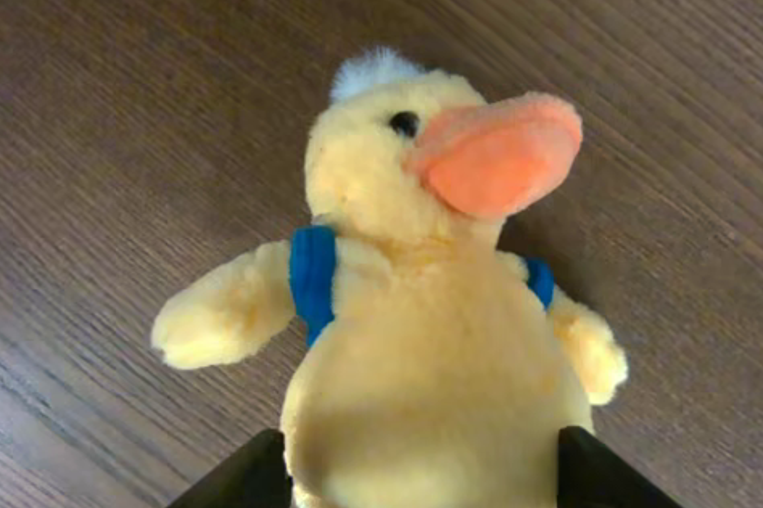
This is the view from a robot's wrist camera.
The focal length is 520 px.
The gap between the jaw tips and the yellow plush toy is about 2 centimetres.
